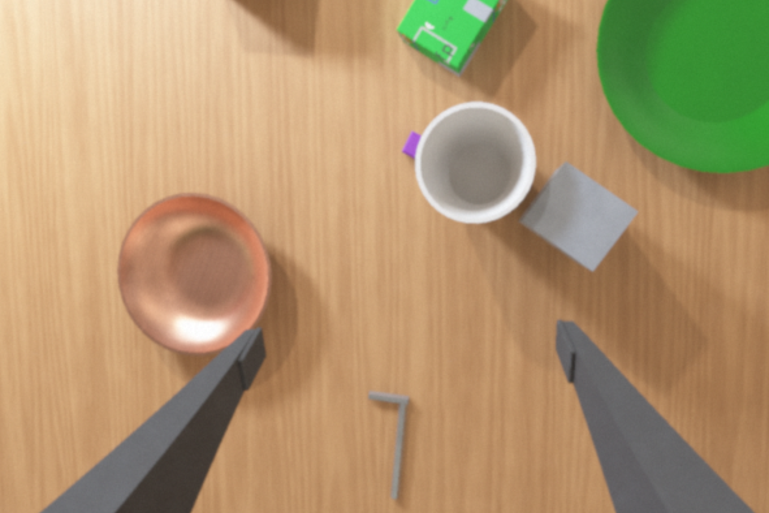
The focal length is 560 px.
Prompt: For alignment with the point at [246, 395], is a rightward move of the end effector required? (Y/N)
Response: N

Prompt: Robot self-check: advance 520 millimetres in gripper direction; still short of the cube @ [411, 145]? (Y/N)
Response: N

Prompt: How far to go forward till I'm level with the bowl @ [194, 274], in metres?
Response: about 0.298 metres

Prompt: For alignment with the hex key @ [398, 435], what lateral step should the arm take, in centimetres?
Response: left by 2.1 centimetres

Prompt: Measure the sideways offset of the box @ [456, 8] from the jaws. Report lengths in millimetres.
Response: right by 22 millimetres

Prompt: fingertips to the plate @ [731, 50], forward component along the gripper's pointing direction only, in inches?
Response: about 12.1 inches

